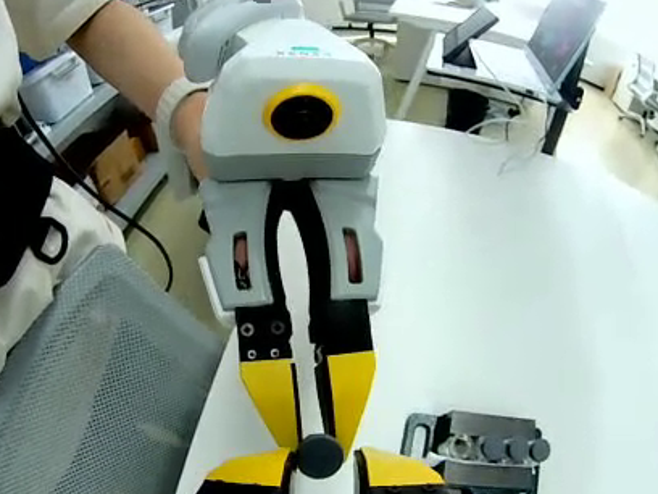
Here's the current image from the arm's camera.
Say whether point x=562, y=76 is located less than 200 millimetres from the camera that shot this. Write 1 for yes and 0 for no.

0

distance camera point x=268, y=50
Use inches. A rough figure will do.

approx. 4 inches

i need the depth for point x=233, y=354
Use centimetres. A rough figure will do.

approx. 32 centimetres

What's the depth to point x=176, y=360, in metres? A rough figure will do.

approx. 0.30 metres

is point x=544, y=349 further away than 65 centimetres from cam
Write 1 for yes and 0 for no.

0

